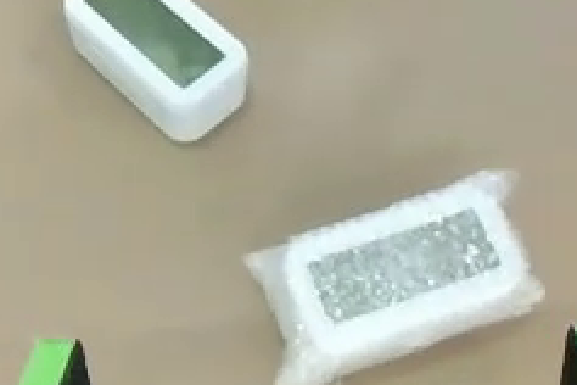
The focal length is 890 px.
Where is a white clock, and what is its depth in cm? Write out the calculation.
Location: (147, 37)
Opposite edges: (118, 87), (196, 3)
Apparent size = √((196 - 118)² + (87 - 3)²) = 115 px
Physical size ≈ 8.0 cm
Depth = focal length × physical size / apparent size = 890 × 8.0 / 115 = 61.9 cm
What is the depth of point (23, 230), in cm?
55.9
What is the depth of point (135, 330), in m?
0.528
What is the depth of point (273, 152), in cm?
60.5
